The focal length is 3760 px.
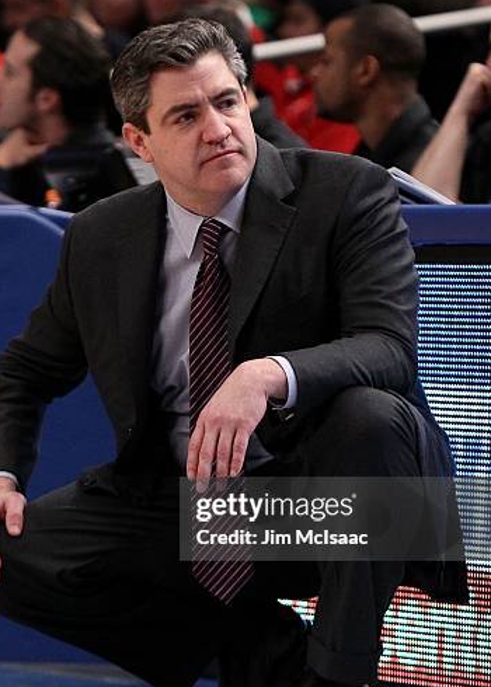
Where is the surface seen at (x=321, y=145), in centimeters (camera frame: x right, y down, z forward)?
(29, -74, 1407)

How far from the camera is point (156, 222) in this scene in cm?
744

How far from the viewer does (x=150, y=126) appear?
7.30 m

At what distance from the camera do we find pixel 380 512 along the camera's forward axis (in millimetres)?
6764

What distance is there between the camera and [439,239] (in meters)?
7.82

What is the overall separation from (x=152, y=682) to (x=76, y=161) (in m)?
4.47

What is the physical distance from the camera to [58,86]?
13.1 m

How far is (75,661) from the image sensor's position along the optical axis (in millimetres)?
9434

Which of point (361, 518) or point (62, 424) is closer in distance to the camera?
point (361, 518)

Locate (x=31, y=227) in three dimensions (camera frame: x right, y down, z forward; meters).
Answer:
(-0.54, -0.29, 9.46)

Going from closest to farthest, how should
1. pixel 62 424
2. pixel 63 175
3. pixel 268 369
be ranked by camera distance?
1. pixel 268 369
2. pixel 62 424
3. pixel 63 175

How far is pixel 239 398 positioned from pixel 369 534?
0.43 metres

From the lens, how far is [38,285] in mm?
9457

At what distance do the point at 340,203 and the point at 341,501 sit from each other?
2.10ft

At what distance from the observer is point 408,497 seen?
6.87m

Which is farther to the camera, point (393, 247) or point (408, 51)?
point (408, 51)

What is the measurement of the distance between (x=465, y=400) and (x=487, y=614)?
445 mm

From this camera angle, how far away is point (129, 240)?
24.5 feet

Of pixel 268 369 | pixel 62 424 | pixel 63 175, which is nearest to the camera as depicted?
pixel 268 369

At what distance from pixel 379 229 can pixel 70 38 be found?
6.29 m

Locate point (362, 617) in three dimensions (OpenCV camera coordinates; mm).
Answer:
(207, 486, 6648)

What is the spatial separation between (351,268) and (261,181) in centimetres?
35
